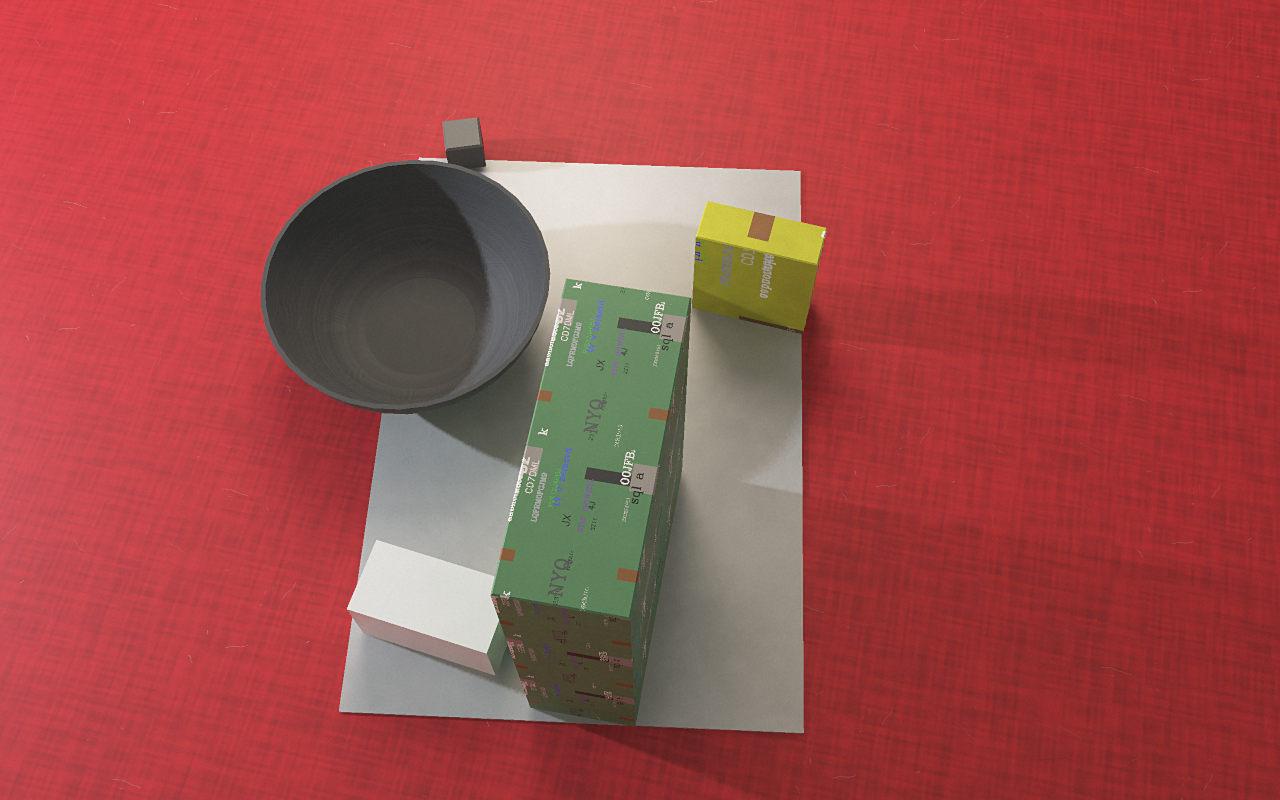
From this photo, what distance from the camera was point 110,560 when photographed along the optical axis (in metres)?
0.81

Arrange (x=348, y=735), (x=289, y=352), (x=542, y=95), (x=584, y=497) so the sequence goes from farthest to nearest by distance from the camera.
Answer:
(x=542, y=95)
(x=289, y=352)
(x=348, y=735)
(x=584, y=497)

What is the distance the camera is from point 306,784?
0.75 meters

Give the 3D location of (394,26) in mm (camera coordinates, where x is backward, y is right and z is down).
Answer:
(-988, -181, -276)

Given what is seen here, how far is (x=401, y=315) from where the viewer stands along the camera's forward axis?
87.5 cm

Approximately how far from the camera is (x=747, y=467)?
831mm

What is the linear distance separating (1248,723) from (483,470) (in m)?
0.47

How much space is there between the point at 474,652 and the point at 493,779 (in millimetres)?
75

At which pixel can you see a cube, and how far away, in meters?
(464,143), 0.908 meters

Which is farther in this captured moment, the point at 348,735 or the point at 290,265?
the point at 290,265

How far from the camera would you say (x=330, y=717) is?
2.516ft

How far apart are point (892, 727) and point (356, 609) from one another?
310 millimetres

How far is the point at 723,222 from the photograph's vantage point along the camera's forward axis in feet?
2.65

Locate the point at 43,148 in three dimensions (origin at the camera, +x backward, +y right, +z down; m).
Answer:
(-0.942, -0.420, -0.177)

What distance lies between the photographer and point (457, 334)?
868 millimetres

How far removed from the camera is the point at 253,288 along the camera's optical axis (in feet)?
2.92

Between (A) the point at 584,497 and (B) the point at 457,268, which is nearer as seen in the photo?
(A) the point at 584,497

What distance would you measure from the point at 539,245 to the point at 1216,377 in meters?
0.44
